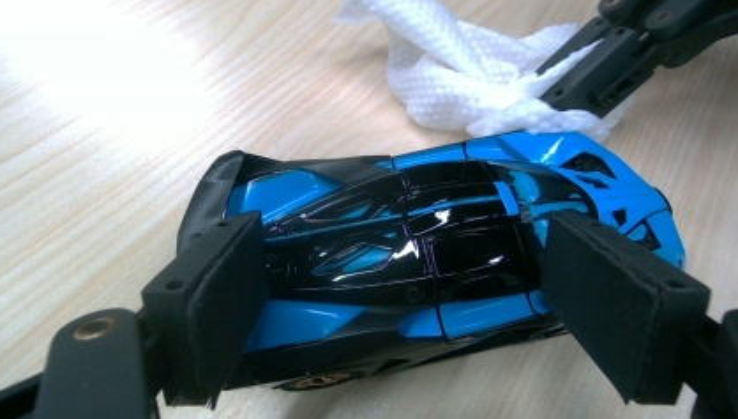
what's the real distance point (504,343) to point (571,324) I'd say 1.2 in.
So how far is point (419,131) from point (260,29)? Somewhere around 4.3 in.
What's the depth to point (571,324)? 3.1 in or so.
